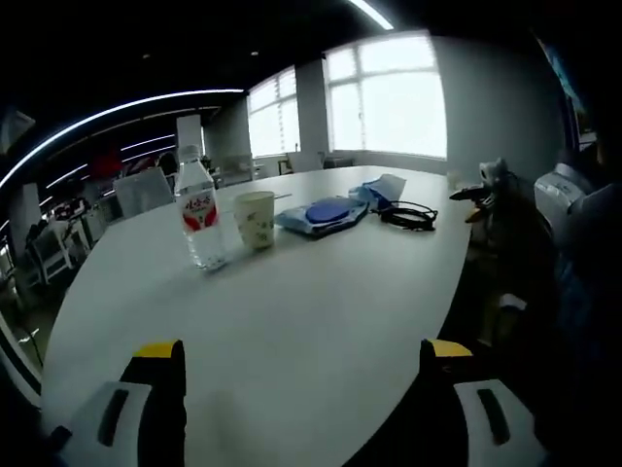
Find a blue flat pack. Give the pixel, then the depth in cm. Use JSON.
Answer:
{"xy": [321, 213], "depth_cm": 42.9}

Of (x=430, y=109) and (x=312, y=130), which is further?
(x=312, y=130)

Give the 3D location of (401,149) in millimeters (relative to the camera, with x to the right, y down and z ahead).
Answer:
(1197, -1239, 2190)

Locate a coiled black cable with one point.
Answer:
[412, 214]

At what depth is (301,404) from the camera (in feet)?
0.36

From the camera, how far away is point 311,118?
3.03 metres

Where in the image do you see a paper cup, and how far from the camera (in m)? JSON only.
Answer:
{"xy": [256, 220], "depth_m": 0.302}

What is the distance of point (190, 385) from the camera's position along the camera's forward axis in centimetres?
11.7

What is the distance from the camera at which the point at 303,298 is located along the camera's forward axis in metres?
0.22

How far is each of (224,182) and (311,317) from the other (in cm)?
284.7

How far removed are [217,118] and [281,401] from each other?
281.17 inches

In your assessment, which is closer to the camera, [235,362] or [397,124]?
[235,362]

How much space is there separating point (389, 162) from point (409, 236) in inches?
96.04

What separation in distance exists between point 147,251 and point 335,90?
336.1cm

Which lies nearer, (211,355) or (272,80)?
(211,355)

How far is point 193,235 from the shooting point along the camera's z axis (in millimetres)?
247

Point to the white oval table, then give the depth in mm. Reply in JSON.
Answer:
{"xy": [292, 311], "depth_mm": 199}

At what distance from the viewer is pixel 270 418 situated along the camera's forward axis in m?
0.10

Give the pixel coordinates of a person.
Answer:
(583,253)

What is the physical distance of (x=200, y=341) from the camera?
6.32 inches

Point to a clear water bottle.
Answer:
(200, 211)

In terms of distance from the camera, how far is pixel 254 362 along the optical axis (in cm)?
14.4

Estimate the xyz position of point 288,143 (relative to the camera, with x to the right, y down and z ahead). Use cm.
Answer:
(-37.7, -207.7, 373.8)
